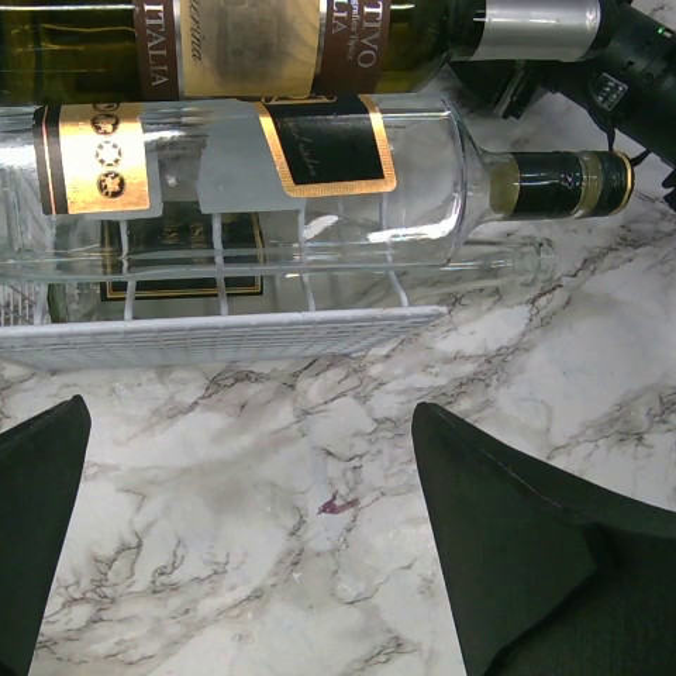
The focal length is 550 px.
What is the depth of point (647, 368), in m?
0.396
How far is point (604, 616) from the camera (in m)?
0.064
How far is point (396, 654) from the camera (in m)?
0.350
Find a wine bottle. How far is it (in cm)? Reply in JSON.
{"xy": [21, 52], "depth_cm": 21.2}
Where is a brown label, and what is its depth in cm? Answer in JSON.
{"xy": [357, 31], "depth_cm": 21.9}
